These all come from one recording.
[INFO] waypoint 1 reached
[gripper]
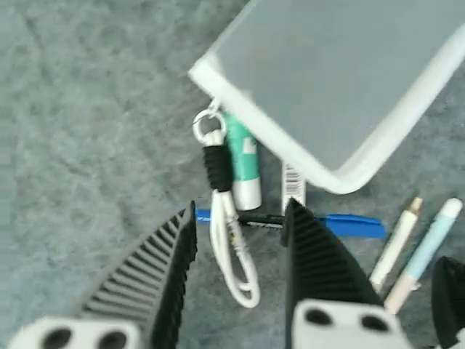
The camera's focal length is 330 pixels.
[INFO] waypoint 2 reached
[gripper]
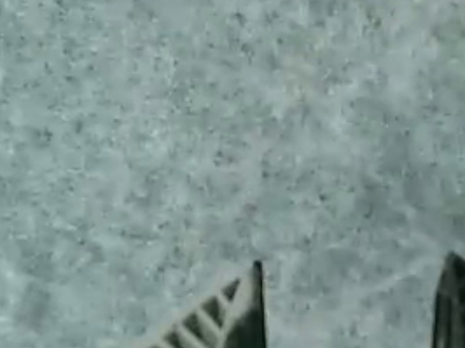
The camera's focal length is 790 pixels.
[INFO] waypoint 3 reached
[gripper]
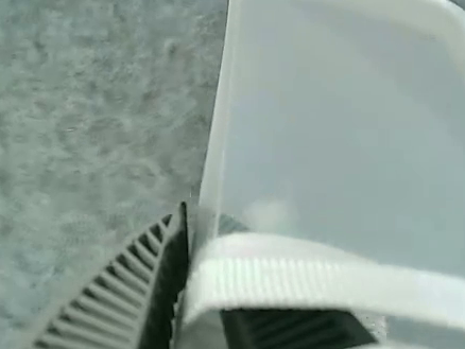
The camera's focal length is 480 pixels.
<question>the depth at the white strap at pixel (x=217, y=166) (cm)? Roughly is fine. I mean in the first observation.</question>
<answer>22</answer>
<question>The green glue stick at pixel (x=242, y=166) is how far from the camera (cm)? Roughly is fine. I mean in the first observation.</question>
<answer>23</answer>
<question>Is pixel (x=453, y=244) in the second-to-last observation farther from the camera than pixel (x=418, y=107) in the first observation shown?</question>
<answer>No.</answer>
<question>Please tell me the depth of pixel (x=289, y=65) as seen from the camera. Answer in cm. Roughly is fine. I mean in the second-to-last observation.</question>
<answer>18</answer>
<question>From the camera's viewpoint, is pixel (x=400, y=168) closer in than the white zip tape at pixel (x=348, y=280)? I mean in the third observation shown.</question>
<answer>No.</answer>
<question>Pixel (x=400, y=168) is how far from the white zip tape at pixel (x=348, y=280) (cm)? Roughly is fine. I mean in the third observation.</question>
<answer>16</answer>
